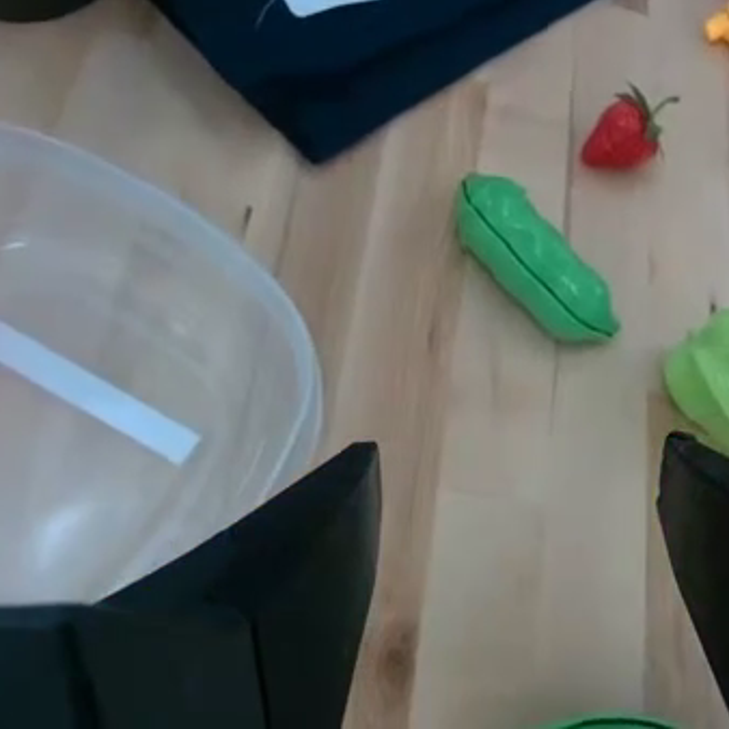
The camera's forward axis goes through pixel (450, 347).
[request] Write the position of the green cucumber relative to the camera as x, y, z, in m, using the axes x right, y down, z forward.
[reply] (0.035, -0.037, 0.286)
